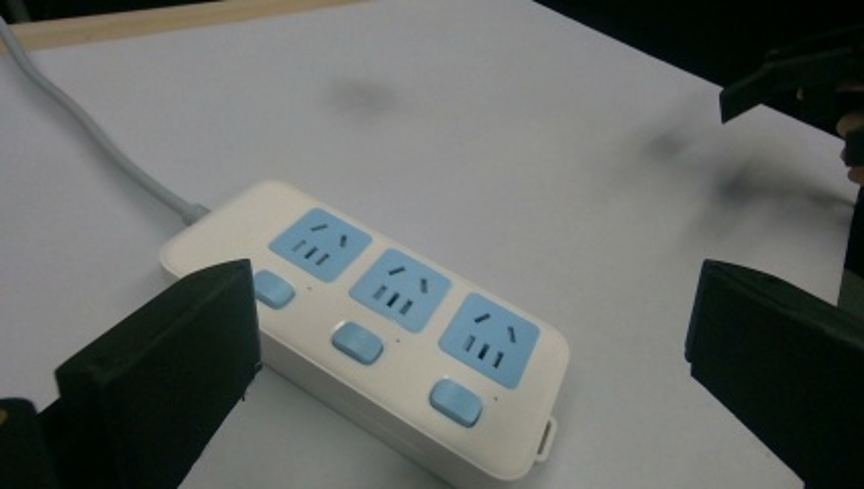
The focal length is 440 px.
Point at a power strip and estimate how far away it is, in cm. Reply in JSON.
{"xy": [424, 357], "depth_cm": 16.7}
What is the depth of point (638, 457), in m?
0.19
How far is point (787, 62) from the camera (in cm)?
30.2
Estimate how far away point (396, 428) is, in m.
0.16
